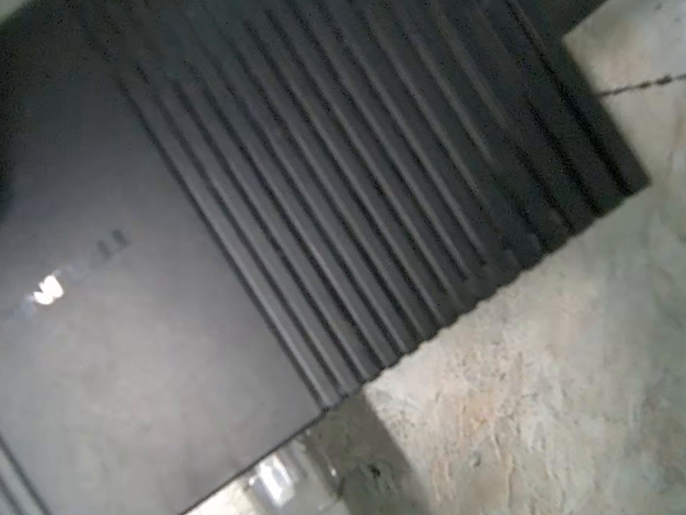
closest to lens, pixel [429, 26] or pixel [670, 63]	Pixel [429, 26].
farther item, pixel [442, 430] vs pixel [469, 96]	Pixel [442, 430].
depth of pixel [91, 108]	7.3 centimetres.
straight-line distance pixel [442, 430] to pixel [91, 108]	7.4 centimetres.
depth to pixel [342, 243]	6.9 centimetres.
